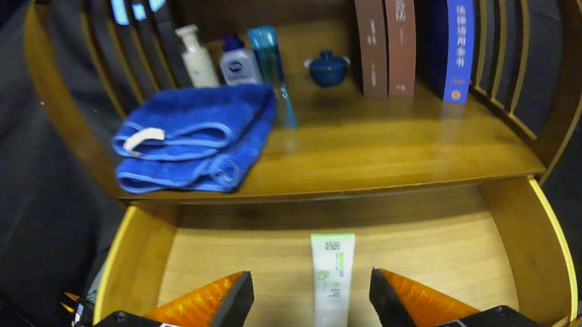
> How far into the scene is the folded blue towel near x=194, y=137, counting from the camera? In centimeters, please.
24.1
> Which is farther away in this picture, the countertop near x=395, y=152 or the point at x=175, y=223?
point at x=175, y=223
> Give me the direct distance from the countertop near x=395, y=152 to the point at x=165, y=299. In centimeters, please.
37.9
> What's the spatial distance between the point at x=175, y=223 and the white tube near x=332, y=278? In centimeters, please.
26.0
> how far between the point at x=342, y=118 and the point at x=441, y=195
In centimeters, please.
19.3
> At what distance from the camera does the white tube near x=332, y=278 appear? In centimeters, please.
25.5
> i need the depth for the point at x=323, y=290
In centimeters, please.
24.7
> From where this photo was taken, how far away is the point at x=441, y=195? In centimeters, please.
30.5
